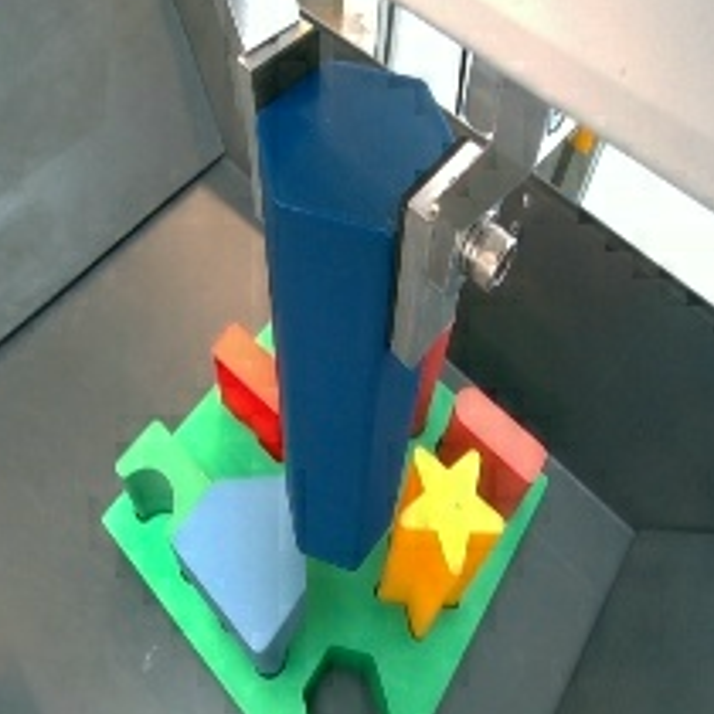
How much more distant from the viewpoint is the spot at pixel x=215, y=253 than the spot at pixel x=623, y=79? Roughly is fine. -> 18 inches
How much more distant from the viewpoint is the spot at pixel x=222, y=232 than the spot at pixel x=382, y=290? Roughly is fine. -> 17 inches
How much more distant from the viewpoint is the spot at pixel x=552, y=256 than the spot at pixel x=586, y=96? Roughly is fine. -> 12 inches
